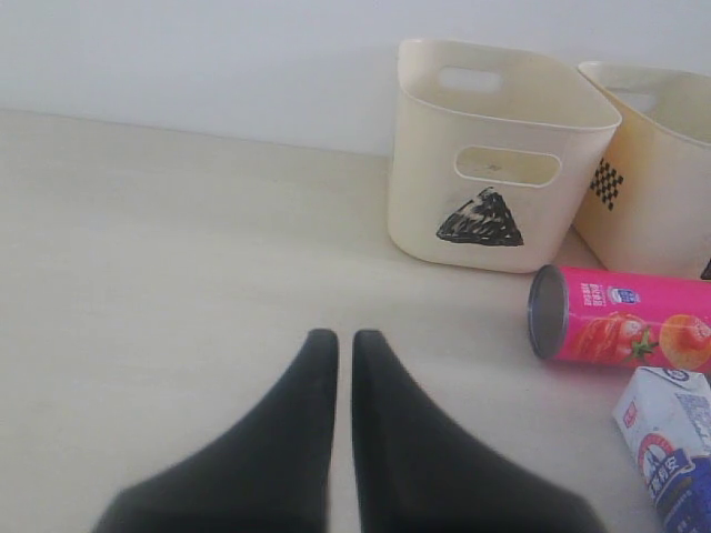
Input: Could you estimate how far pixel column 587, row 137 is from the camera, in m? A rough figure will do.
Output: Maybe 0.41 m.
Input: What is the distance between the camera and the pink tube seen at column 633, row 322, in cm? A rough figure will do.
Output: Estimated at 36 cm.
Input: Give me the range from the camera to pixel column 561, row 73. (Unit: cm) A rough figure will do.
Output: 57 cm from the camera.
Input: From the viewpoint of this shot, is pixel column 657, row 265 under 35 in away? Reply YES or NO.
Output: YES
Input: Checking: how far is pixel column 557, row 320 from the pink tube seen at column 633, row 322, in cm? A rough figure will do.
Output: approx 5 cm
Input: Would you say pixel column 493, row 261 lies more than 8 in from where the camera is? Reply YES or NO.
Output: YES
